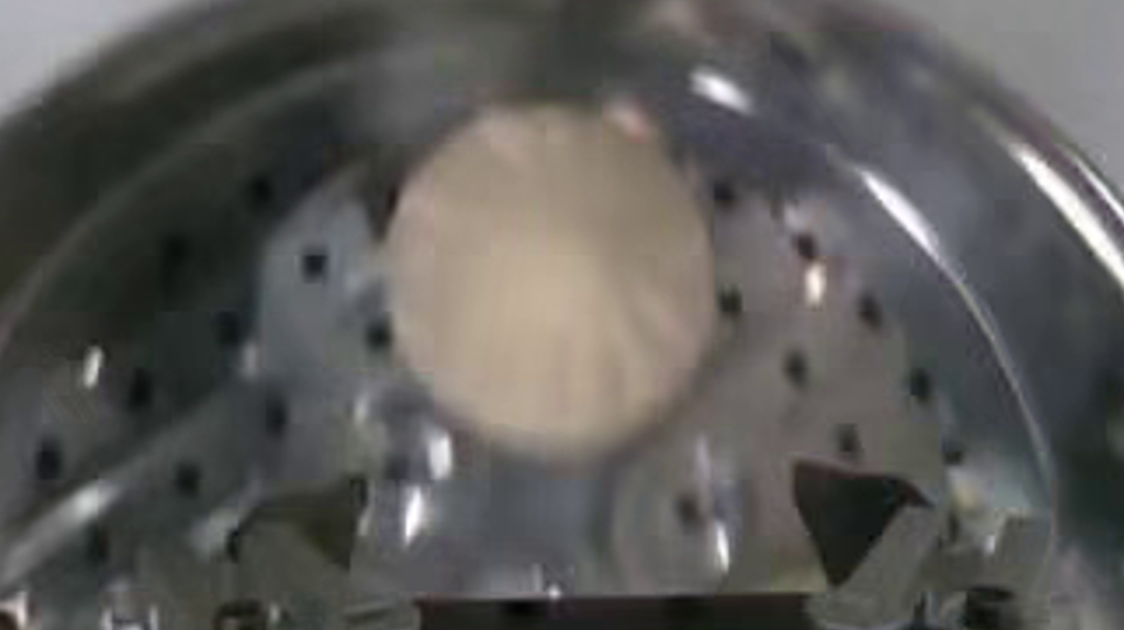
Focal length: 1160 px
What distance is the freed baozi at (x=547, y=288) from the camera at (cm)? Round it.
24 centimetres.
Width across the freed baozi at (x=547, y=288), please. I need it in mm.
71 millimetres.
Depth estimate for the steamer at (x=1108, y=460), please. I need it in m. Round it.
0.25 metres.
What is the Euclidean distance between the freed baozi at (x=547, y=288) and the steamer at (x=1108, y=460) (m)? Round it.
0.13 metres.
